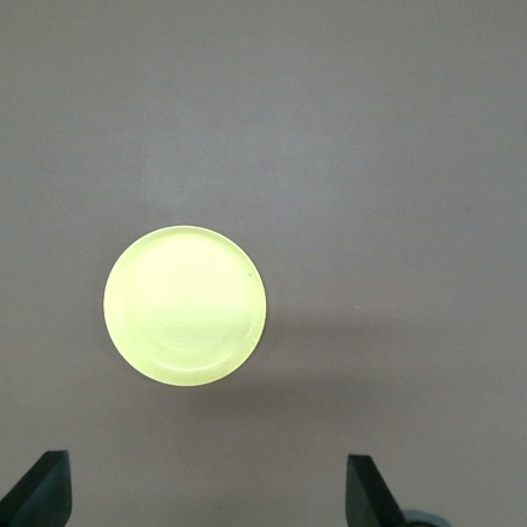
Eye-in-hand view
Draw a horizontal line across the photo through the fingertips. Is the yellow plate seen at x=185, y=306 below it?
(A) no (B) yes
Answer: A
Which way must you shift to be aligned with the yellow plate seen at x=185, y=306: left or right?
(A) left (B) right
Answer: A
